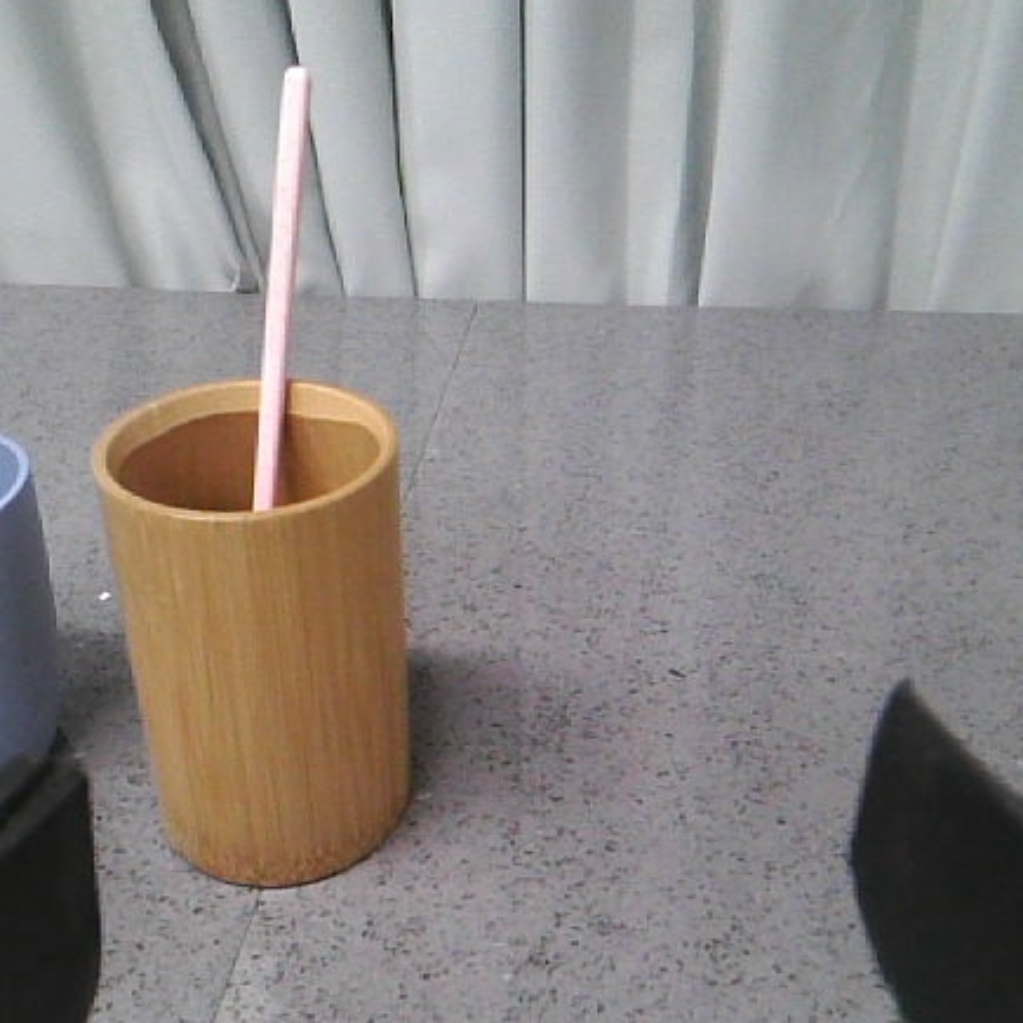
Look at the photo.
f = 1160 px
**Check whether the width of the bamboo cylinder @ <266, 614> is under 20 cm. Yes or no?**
Yes.

